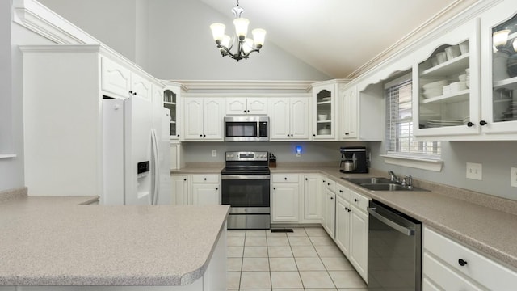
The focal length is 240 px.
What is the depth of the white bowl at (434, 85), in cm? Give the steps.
Edge pixels: (422, 87), (446, 82)
Real size ≈ 17.6 cm
Size in pixels = √((446 - 422)² + (87 - 82)²) = 25 px
Depth = focal length · real size / size in pixels = 240 · 17.6 / 25 = 169.0 cm
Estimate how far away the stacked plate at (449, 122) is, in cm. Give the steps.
Edge pixels: (425, 123), (469, 121)
Real size ≈ 29.1 cm
Size in pixels = √((469 - 425)² + (123 - 121)²) = 44 px
Depth = focal length · real size / size in pixels = 240 · 29.1 / 44 = 158.7 cm
